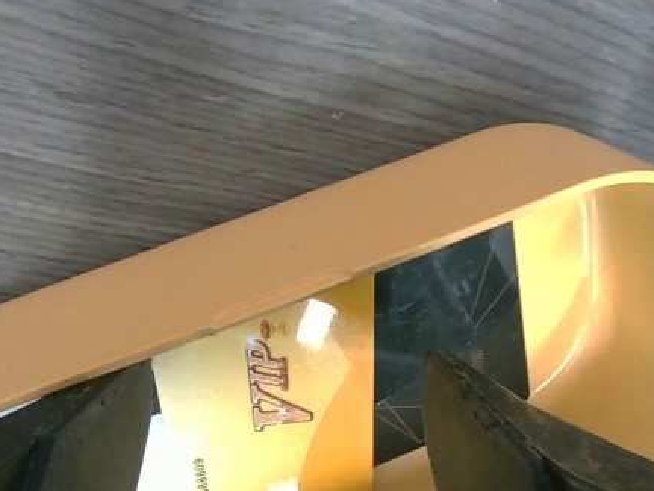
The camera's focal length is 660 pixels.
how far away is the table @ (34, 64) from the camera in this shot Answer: 0.12 m
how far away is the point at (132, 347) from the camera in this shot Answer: 0.11 m
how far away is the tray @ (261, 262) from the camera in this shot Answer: 0.12 m
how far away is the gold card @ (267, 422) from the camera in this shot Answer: 0.17 m
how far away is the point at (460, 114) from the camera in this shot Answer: 0.16 m
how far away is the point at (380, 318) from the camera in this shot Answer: 0.16 m
